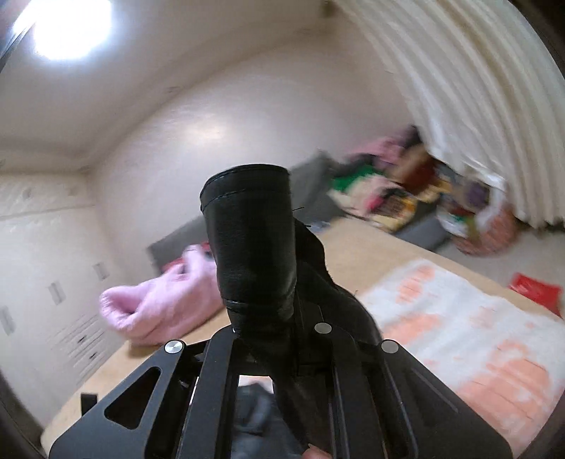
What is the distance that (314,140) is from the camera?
81.53 inches

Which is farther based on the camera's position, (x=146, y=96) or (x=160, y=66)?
(x=146, y=96)

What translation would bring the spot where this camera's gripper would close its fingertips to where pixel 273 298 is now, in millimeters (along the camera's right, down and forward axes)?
(-4, -14, -57)

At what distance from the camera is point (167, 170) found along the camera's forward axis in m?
2.210

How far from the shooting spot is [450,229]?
1059 millimetres

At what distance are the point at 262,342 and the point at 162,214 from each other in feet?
8.522

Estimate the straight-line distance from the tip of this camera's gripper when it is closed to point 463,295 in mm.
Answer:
510

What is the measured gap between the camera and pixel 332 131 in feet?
6.708

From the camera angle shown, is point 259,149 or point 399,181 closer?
point 399,181

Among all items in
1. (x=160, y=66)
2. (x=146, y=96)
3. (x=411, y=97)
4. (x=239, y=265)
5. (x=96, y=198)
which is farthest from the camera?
(x=96, y=198)

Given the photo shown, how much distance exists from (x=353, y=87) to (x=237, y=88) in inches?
51.46

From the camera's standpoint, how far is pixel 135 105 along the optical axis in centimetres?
185.9

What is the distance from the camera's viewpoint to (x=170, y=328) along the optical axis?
95.2 centimetres

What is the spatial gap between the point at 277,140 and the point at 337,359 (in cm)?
226.4

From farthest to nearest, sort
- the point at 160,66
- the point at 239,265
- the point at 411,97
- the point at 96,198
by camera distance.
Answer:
the point at 96,198 > the point at 160,66 > the point at 411,97 > the point at 239,265

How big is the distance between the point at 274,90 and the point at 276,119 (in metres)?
0.378

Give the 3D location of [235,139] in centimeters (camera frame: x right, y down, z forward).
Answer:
(-48.7, -97.1, 213.3)

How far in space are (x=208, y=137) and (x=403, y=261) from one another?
7.286 ft

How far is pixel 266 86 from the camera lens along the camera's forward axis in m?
2.028

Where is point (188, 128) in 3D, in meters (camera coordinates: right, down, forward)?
(-1.057, -1.179, 2.129)

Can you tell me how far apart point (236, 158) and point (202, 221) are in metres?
0.752

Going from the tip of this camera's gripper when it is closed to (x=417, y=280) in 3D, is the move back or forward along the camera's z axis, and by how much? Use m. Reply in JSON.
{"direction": "forward", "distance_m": 0.409}

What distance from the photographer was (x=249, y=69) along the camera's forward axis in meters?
1.987

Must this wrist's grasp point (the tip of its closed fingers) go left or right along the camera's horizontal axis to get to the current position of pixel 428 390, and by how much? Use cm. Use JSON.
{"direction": "right", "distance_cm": 4.6}

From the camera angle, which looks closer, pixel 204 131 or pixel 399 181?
pixel 399 181

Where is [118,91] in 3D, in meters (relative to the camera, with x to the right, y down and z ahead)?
(-1.823, -1.567, 1.532)

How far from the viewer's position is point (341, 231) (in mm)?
1487
